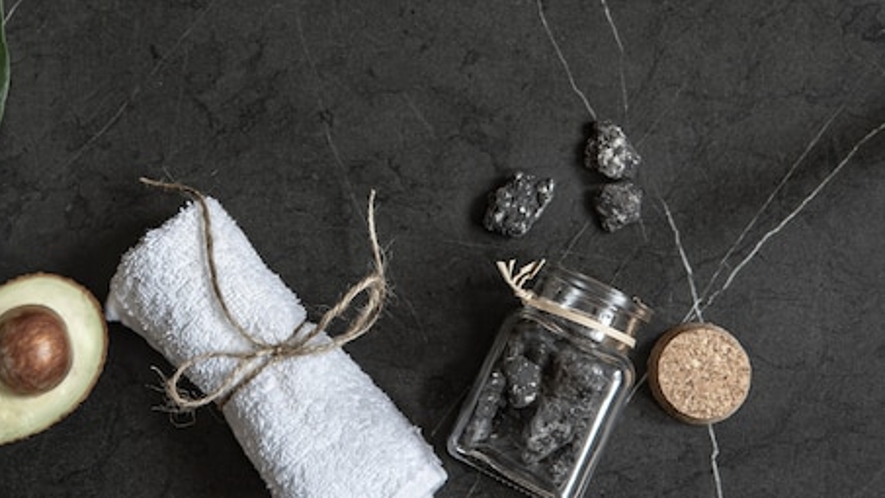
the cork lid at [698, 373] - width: 0.05 metres
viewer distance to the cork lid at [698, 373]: 1.24 metres
